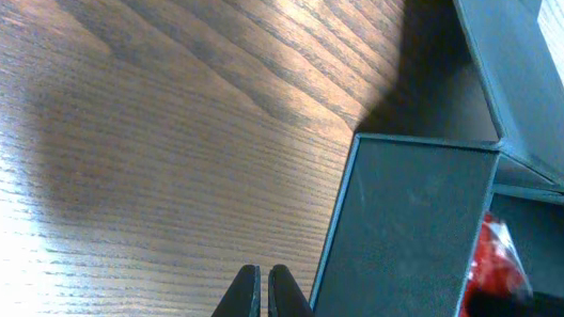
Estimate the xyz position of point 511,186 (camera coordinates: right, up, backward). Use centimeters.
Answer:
(16.4, -2.0, -25.7)

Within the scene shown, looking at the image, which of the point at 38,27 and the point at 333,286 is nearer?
the point at 38,27

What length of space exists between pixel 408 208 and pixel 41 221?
165 mm

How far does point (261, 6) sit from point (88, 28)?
7.9 cm

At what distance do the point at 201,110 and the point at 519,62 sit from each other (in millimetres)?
205

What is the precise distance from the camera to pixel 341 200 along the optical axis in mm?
215

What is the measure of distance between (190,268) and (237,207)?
1.44 inches

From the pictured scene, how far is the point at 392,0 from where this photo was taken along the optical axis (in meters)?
0.22

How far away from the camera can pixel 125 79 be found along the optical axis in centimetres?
13.5

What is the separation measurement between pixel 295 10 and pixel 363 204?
113mm

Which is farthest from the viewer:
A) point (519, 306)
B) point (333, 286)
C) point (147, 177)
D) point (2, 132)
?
point (333, 286)

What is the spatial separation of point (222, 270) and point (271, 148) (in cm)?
6.7

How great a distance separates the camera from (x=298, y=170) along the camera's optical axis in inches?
7.65

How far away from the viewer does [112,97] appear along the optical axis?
0.438 ft

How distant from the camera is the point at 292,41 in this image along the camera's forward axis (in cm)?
18.0

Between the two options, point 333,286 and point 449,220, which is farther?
point 333,286

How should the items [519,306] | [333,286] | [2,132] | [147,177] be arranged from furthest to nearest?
[333,286] → [519,306] → [147,177] → [2,132]

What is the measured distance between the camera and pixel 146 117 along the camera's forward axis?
0.14 metres

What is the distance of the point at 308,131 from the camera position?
19.5cm

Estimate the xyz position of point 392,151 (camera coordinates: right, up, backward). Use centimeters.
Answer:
(6.1, 0.4, -19.6)

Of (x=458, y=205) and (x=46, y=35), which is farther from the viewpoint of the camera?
(x=458, y=205)

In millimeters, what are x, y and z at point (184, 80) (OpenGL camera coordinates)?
(-43, 34, -150)

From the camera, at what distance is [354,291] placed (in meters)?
0.19
